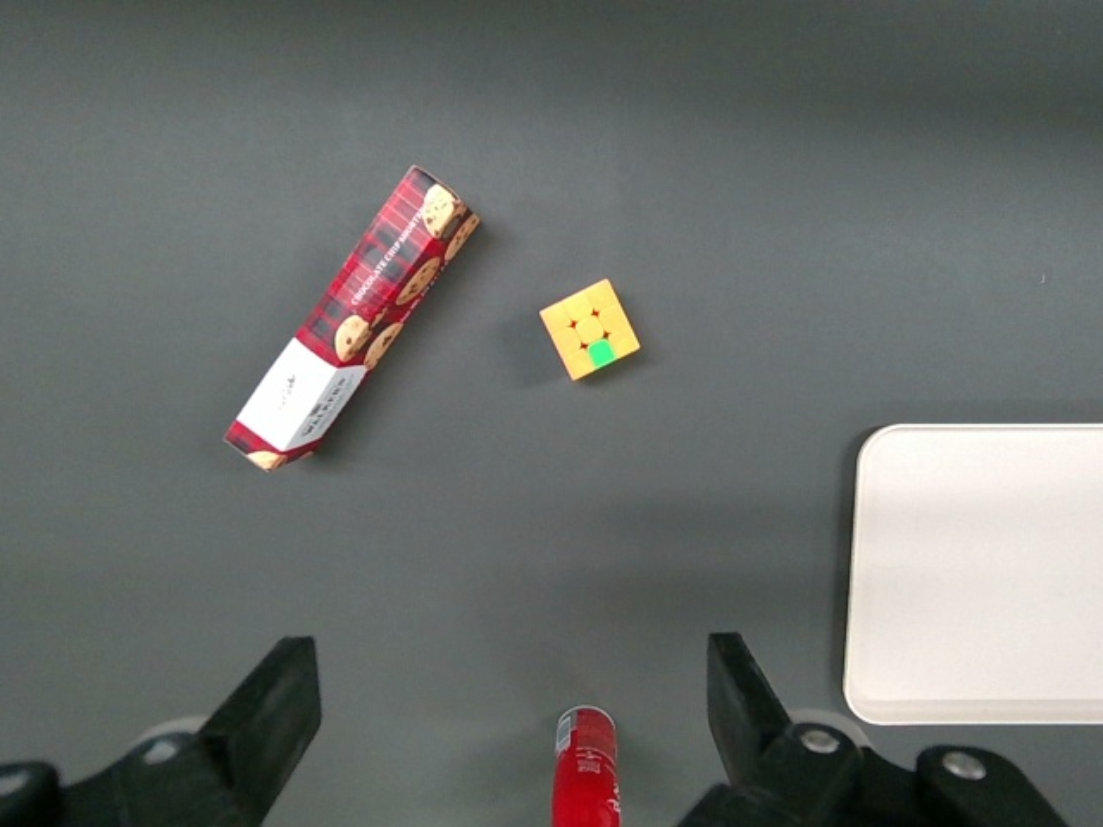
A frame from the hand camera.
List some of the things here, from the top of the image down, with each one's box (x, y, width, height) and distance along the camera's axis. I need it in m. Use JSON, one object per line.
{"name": "red cookie box", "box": [226, 167, 253, 303], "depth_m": 0.452}
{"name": "yellow puzzle cube", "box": [539, 279, 100, 102], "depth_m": 0.487}
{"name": "white tray", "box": [844, 426, 259, 298], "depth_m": 0.572}
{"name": "red cylindrical can", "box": [552, 706, 68, 121], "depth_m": 0.466}

